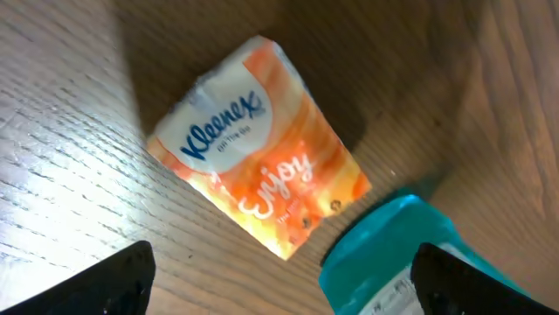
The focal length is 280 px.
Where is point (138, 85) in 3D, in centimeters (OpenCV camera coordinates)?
(-5.3, -2.7, 10.4)

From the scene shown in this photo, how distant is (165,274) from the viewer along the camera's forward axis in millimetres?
143

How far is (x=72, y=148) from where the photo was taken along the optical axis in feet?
0.349

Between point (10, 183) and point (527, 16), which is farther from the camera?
point (527, 16)

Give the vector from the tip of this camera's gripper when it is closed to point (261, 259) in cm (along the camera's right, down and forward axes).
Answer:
(-1.0, 2.3, 6.2)

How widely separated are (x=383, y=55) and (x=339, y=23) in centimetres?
2.7

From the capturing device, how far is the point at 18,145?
3.99 inches

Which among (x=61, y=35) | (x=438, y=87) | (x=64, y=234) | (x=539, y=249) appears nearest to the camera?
(x=61, y=35)

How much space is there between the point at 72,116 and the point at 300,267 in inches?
5.35

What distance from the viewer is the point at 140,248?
96 millimetres

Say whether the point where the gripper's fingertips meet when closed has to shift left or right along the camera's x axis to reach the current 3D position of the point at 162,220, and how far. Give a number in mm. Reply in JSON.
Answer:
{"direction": "left", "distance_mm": 54}

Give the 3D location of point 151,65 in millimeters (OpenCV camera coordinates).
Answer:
(-47, -34, 102)

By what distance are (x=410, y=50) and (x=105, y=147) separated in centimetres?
13.7

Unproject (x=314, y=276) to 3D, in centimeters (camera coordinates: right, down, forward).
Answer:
(2.0, 7.3, 17.6)

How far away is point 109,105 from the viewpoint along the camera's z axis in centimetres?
10.4

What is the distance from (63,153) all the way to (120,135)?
2.2 cm

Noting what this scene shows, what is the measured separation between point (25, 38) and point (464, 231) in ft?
0.837

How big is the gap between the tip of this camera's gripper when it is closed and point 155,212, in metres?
0.065

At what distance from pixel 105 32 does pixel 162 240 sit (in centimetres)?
9.1

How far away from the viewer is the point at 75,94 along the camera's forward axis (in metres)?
0.099

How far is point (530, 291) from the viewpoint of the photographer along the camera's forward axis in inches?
10.79

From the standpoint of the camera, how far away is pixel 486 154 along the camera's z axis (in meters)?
0.172

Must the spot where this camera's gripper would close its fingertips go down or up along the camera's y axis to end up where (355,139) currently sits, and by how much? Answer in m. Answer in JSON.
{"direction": "up", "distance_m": 0.043}

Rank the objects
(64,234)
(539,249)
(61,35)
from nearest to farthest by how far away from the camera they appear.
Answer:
(61,35) < (64,234) < (539,249)

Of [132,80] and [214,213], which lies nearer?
[132,80]

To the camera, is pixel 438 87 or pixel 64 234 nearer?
pixel 64 234

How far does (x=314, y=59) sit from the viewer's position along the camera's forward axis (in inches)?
4.66
